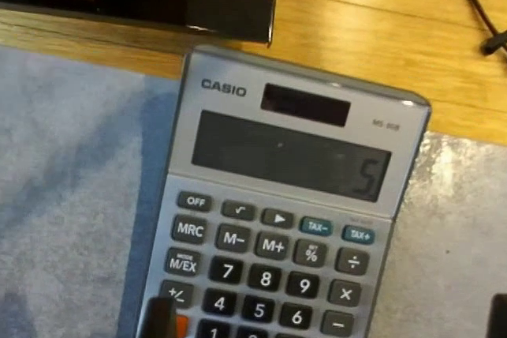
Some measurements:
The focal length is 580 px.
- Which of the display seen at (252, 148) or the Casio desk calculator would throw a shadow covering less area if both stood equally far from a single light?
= the display
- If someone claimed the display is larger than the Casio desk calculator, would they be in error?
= yes
